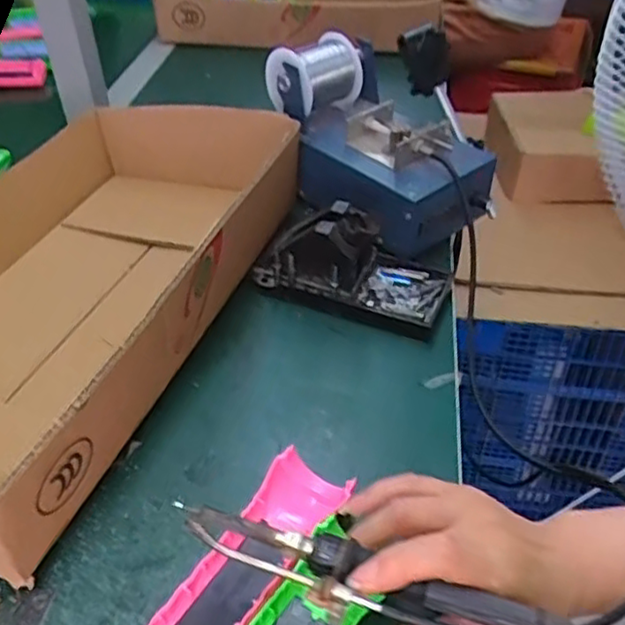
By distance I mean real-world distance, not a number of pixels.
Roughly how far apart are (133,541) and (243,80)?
610 mm

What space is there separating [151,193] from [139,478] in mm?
351

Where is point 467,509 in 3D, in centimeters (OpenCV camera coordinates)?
(7.7, 9.7, 32.7)

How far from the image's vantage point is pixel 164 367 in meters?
0.442

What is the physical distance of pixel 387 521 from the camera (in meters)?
0.320

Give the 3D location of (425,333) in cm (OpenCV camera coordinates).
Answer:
(8.9, 1.6, 51.8)

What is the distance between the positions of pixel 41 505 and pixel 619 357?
31.18 inches

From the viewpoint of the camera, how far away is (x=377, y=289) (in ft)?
1.807

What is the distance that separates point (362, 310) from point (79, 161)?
1.087ft

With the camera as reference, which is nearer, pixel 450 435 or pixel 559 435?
pixel 450 435

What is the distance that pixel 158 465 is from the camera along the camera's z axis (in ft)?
1.418

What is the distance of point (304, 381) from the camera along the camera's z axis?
497mm

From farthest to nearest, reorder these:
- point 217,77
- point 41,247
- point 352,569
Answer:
point 217,77 → point 41,247 → point 352,569

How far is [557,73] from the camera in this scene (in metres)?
1.493

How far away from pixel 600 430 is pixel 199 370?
75.2 centimetres

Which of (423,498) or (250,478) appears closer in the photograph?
(423,498)

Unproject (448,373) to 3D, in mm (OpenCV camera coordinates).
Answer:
(101, 46, 492)

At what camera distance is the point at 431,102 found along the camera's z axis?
64.4cm

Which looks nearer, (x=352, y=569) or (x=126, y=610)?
(x=352, y=569)

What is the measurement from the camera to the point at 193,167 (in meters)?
0.638

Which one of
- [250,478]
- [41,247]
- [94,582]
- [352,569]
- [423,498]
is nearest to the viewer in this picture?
[352,569]

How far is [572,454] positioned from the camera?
1.048 m

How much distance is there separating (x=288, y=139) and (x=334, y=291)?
0.141m
